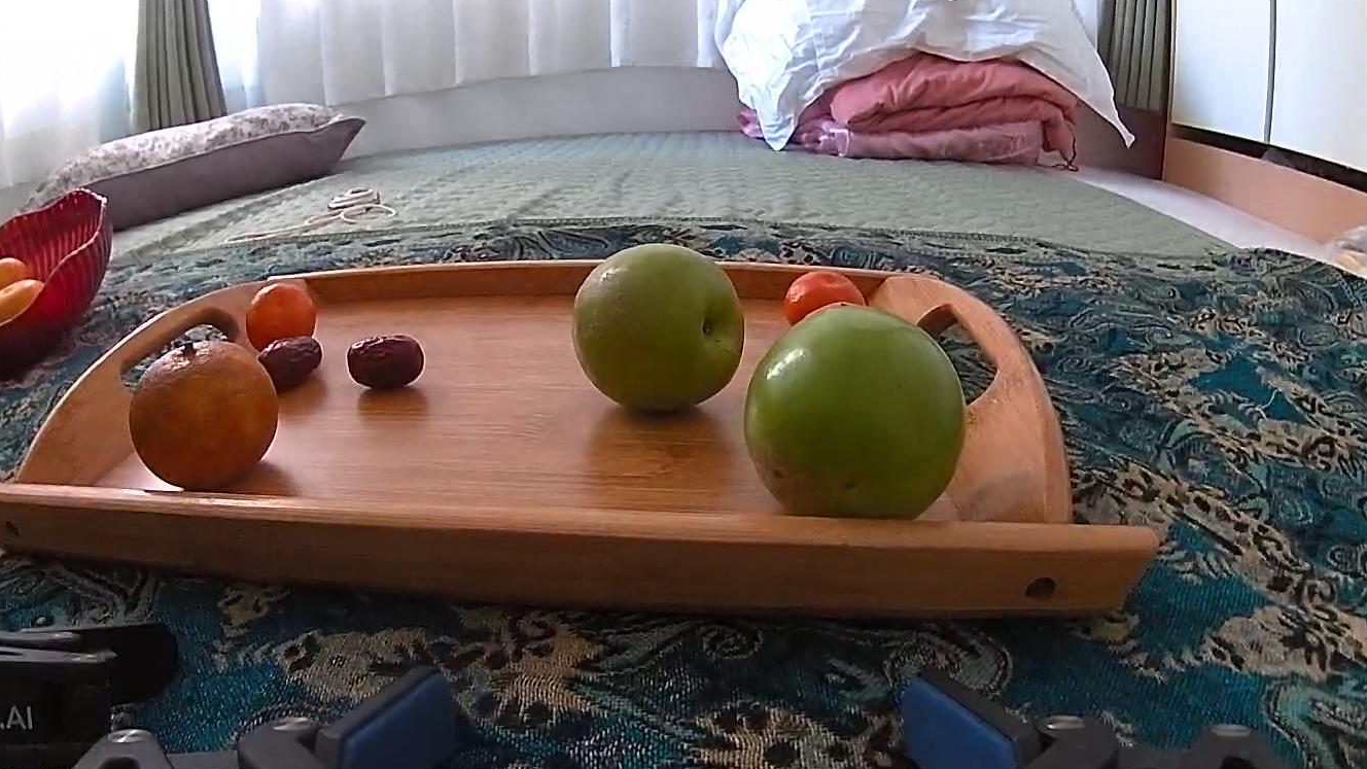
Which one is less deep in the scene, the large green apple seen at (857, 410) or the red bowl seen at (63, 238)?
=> The large green apple.
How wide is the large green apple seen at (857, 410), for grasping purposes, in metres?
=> 0.056 metres.
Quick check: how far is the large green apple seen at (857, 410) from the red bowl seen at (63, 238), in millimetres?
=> 663 millimetres.
